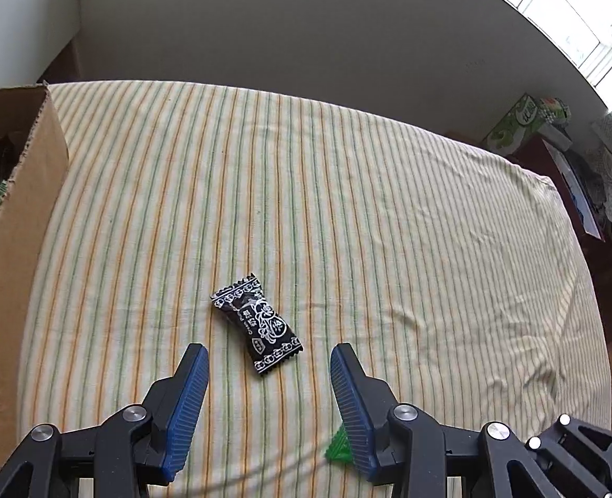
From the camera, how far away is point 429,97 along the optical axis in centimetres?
70.0

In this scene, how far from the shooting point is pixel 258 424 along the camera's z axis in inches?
5.49

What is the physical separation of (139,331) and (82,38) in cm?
67.8

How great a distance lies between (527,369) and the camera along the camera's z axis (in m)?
0.210

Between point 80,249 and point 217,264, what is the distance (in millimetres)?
81

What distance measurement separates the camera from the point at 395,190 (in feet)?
0.804

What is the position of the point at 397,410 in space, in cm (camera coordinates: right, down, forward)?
(2.4, 4.0, 7.3)

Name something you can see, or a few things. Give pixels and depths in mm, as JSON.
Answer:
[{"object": "black candy packet", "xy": [258, 332], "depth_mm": 153}, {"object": "cardboard box", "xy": [13, 255], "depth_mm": 102}, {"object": "green packet", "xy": [339, 447], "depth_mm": 143}, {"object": "striped cloth", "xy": [381, 213], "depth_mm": 228}]

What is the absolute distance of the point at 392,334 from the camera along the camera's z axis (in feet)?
0.614

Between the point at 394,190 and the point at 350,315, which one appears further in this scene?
the point at 394,190

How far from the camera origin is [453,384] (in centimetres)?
18.4

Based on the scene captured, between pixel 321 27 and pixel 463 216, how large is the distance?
50.0 centimetres

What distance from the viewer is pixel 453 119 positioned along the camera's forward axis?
0.761 m

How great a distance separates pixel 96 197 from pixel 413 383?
8.79 inches

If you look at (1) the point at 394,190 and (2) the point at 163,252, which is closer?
(2) the point at 163,252

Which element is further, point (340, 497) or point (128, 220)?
point (128, 220)

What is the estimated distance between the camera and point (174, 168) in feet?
0.626

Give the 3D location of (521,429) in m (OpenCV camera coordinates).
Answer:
(0.177, 0.136, 0.183)
